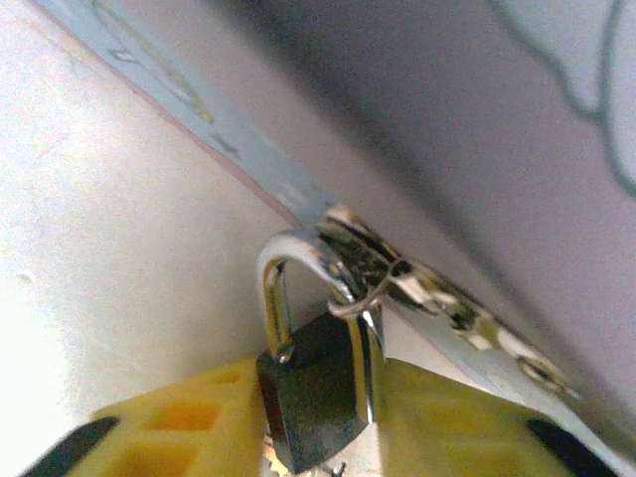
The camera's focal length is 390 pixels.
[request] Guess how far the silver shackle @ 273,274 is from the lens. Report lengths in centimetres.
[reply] 7.6
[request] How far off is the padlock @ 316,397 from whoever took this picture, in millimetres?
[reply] 82
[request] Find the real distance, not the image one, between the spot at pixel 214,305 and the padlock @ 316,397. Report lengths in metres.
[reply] 0.032
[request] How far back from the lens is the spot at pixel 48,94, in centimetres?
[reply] 7.6
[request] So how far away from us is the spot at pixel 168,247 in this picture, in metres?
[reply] 0.087
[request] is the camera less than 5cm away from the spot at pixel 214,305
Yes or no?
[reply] No
